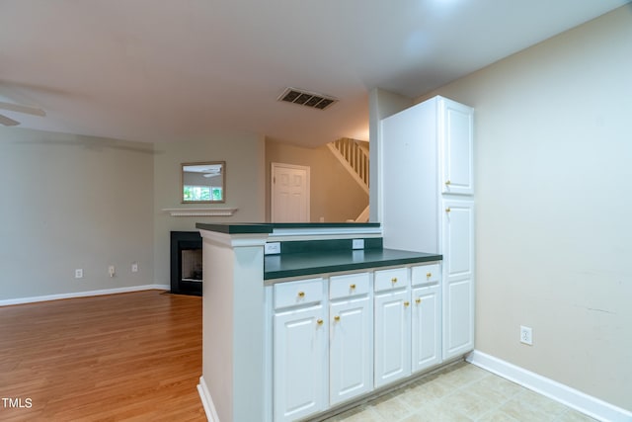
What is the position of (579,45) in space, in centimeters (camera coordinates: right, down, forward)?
(171, -107, 171)

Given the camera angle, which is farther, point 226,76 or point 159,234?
point 159,234

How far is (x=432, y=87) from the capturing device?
2.61 metres

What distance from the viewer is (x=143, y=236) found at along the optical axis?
14.9ft

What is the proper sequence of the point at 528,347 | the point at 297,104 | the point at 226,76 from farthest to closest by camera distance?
the point at 297,104
the point at 226,76
the point at 528,347

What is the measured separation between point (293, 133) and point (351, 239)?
8.10ft

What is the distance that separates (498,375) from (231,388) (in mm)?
2006

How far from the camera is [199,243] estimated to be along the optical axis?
4.33m

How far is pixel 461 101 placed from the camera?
238cm

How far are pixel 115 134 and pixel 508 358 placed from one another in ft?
18.4

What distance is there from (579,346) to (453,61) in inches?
87.3

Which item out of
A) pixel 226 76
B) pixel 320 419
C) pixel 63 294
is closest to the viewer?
pixel 320 419

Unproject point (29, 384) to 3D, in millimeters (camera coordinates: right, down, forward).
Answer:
(-2071, 1255, 1898)

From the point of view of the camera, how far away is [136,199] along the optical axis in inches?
177

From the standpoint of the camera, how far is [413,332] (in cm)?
183

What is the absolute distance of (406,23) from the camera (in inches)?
68.4

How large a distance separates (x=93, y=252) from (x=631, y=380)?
6.00 m

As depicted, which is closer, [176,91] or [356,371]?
[356,371]

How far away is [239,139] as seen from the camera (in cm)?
423

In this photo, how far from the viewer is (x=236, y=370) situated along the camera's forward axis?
3.94 ft

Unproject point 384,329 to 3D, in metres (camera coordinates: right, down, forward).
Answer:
(0.44, 0.76, 1.70)

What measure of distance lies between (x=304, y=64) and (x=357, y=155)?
345cm

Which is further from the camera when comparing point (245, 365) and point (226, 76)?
point (226, 76)
